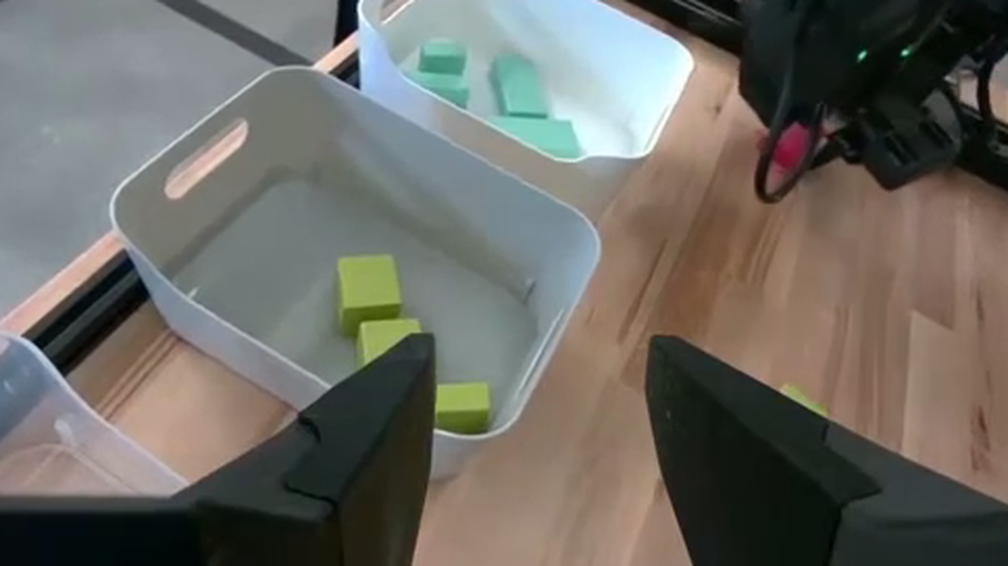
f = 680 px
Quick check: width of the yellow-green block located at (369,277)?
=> 3 centimeters or so.
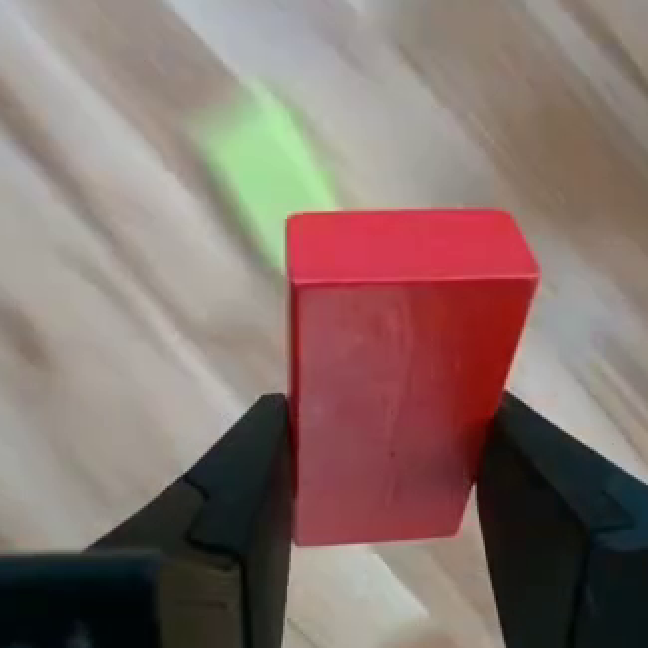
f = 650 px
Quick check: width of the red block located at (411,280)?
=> 3 centimeters or so.
